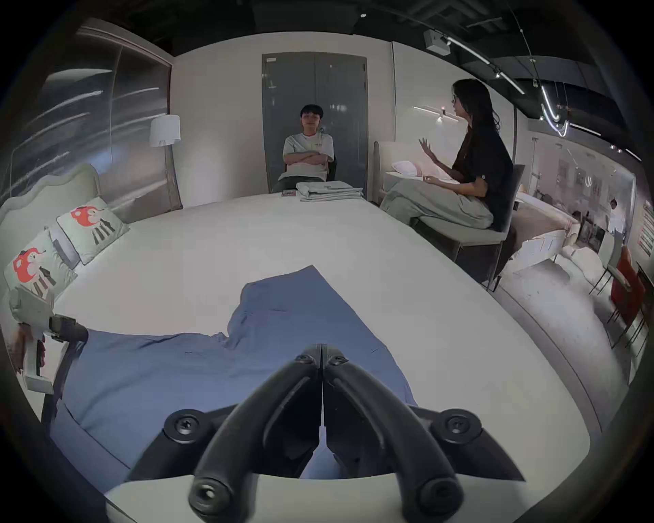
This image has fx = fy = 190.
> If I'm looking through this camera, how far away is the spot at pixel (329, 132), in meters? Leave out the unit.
2.247
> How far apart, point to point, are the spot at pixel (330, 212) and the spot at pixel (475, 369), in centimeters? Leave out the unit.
63.6
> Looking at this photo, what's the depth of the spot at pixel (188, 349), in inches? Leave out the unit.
8.1
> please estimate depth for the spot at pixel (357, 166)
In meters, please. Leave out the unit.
2.566
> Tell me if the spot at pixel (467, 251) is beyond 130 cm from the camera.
no
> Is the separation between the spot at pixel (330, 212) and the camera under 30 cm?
no
